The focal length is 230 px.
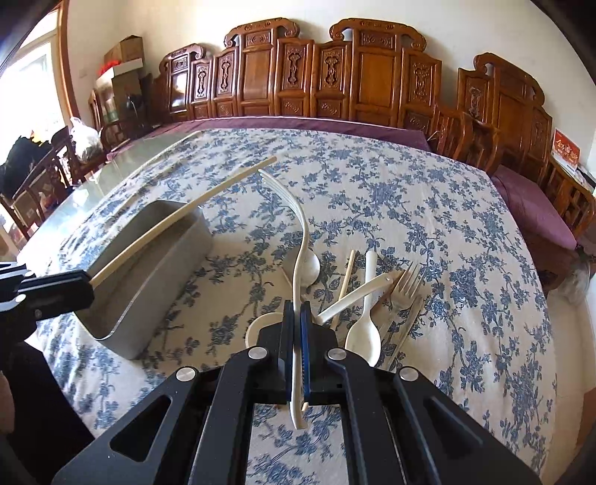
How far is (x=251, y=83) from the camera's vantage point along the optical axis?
1129mm

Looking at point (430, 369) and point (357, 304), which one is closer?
point (430, 369)

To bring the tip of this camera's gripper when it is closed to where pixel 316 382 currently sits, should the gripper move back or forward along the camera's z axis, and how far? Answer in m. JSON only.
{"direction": "back", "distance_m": 0.060}

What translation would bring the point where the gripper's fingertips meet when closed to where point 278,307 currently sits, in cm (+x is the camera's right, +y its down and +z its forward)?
(-2.0, 2.2, 10.7)

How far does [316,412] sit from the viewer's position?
6.37 inches

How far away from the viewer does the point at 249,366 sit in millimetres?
71

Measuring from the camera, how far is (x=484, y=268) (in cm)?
25.3

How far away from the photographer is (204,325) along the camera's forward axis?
8.74 inches

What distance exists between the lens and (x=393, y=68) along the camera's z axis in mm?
828

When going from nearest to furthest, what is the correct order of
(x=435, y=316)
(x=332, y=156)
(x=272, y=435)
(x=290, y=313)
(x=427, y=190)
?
(x=290, y=313)
(x=272, y=435)
(x=435, y=316)
(x=427, y=190)
(x=332, y=156)

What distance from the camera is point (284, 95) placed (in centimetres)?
111.5

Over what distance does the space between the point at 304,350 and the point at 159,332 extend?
21.0cm

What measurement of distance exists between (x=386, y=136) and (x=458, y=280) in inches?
34.80

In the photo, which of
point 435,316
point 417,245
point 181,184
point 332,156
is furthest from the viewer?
point 332,156

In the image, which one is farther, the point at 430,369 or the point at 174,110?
the point at 174,110

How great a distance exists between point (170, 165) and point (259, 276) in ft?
1.475

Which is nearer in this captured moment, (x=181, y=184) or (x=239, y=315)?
(x=239, y=315)

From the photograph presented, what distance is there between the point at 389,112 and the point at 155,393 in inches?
52.04

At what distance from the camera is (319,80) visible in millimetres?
1008

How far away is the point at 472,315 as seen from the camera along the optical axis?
20.7 cm

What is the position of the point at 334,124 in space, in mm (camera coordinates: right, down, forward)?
(188, -635, 1011)

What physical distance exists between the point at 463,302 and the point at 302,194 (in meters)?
0.291

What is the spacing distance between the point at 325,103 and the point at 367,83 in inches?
10.48

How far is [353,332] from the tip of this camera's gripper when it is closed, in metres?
0.100

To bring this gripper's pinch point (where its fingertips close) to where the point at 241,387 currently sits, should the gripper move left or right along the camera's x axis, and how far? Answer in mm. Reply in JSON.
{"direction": "left", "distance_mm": 18}

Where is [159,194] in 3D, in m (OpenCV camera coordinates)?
(-0.291, -0.122, 0.416)

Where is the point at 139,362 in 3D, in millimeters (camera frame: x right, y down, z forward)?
(-173, 122, 186)
